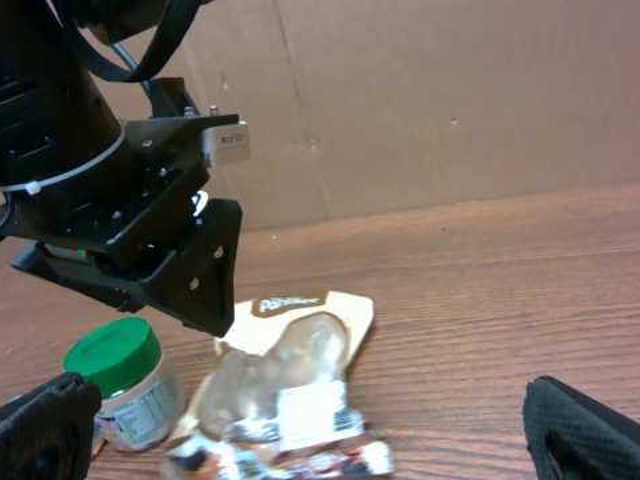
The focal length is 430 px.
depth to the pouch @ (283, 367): 323 mm
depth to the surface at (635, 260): 404 mm
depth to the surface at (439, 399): 315 mm
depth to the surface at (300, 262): 558 mm
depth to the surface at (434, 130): 571 mm
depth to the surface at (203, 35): 572 mm
